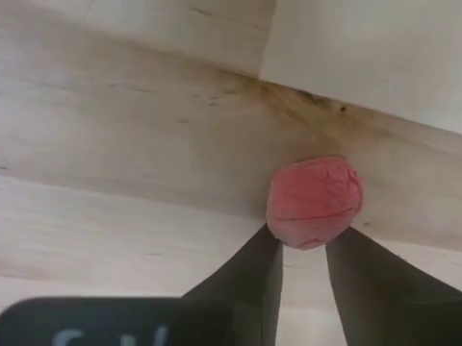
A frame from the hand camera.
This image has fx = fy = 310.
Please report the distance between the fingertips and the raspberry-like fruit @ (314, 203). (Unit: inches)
Approx. 1.4 inches
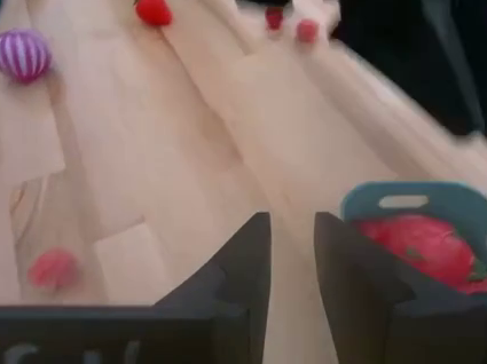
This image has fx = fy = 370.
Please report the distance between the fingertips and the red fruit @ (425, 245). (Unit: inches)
Approx. 5.9 inches
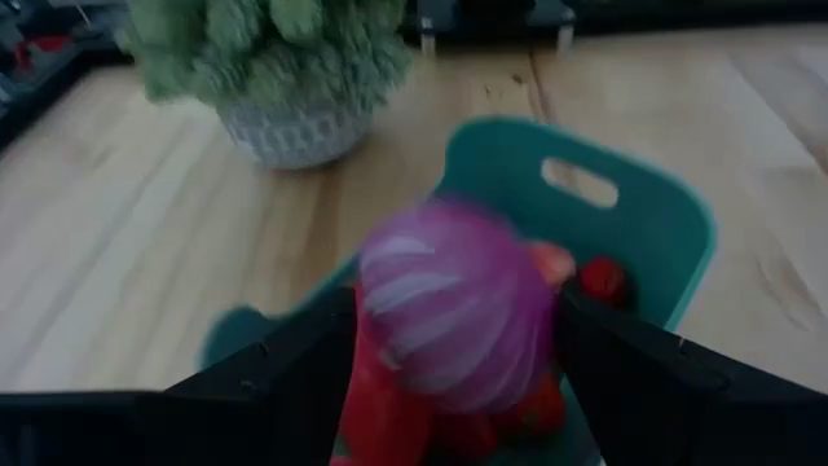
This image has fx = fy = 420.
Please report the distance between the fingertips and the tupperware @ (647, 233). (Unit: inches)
Approx. 3.6 inches
